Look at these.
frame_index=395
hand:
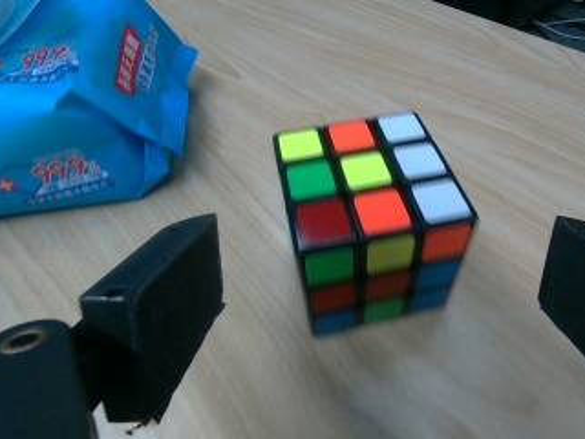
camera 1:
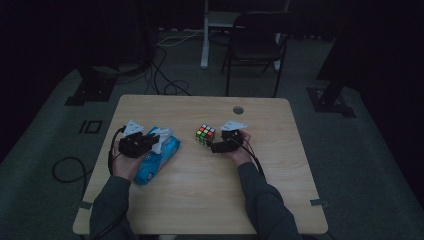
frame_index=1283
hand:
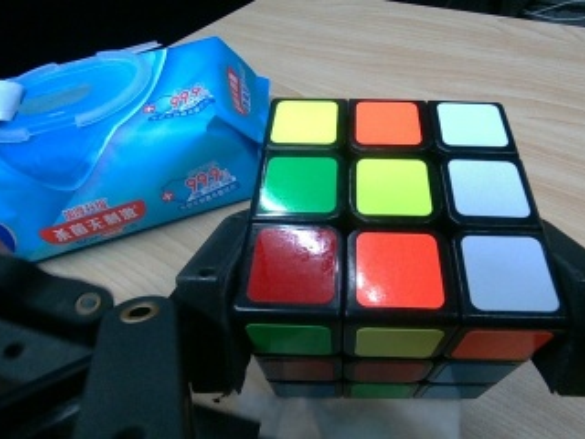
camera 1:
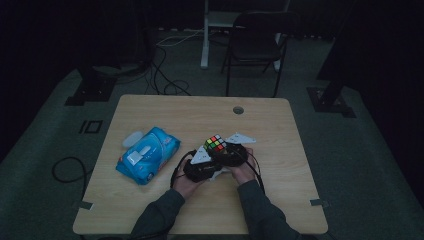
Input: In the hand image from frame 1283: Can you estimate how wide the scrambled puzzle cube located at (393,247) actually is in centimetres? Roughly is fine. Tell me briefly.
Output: It measures about 6 cm.
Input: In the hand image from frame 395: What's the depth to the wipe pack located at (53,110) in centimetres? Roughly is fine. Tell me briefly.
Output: It's 16 cm away.
